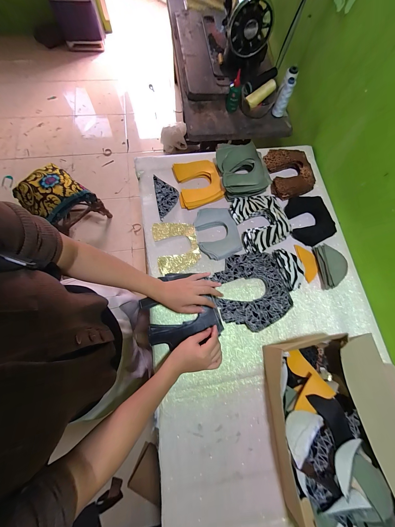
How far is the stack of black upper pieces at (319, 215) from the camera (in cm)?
62.3
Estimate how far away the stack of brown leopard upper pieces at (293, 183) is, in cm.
67.1
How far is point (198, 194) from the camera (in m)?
0.628
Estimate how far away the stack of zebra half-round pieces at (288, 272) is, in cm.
57.1
